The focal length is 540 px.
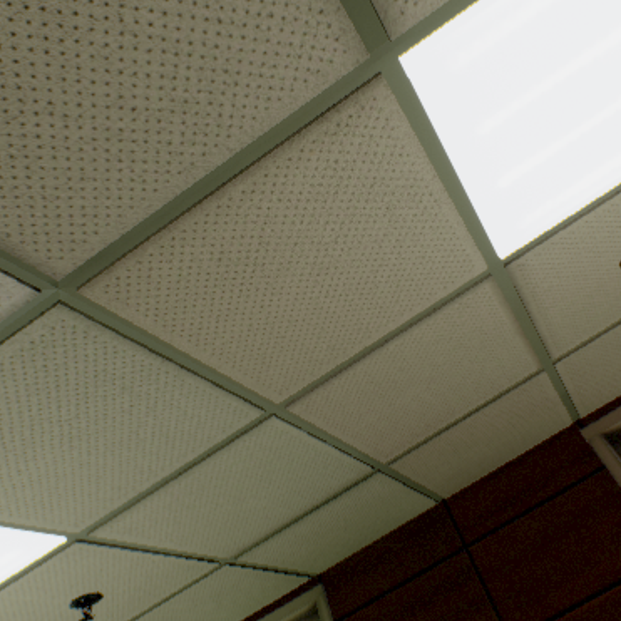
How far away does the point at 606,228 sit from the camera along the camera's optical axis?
1949mm

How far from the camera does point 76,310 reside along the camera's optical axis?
1481 millimetres

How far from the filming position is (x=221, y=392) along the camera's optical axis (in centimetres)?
196

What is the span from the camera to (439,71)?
1.23 meters

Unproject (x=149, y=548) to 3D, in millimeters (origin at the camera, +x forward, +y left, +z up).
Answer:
(2747, 741, -1082)

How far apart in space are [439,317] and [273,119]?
3.67ft

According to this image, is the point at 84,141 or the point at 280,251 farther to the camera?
the point at 280,251

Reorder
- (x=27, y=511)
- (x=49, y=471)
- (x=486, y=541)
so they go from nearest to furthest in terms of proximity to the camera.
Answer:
(x=49, y=471) → (x=27, y=511) → (x=486, y=541)

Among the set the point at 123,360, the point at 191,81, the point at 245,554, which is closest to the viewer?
the point at 191,81

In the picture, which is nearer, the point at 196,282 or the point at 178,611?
the point at 196,282

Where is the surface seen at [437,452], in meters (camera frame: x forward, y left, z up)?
(3.02, -0.70, -0.75)

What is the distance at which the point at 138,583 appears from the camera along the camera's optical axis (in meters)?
2.97

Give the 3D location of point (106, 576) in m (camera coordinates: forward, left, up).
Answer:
(2.79, 0.95, -1.22)

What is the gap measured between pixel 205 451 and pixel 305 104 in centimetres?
151

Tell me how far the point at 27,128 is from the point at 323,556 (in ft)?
10.7

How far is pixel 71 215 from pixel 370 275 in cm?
90

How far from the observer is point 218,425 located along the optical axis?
2.12 m

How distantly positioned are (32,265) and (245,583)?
2804 millimetres

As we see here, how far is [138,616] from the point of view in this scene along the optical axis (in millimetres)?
3349

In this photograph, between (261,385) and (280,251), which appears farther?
(261,385)

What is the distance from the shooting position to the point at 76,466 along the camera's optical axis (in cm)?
202

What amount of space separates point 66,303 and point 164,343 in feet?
1.09

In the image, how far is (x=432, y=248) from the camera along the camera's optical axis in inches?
68.0
